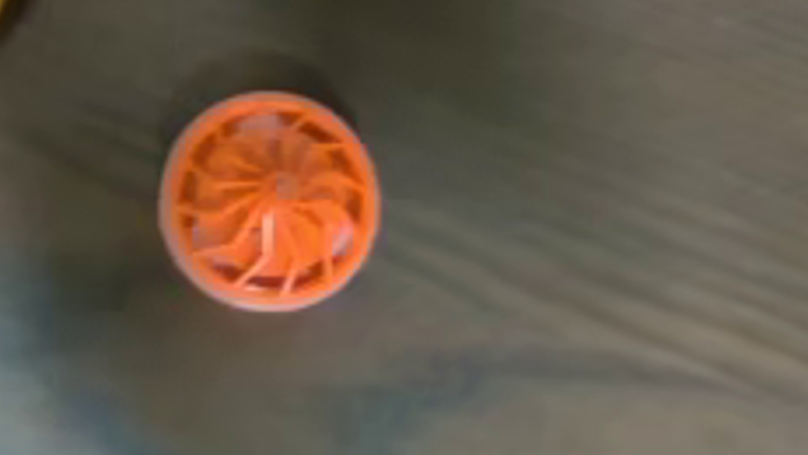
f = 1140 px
Is the orange disc less broad than 6.8cm?
a: No
b: Yes
b
Tell me: right or left, which way does the orange disc have to move to be centred across the width of the photo?
a: right
b: left
a
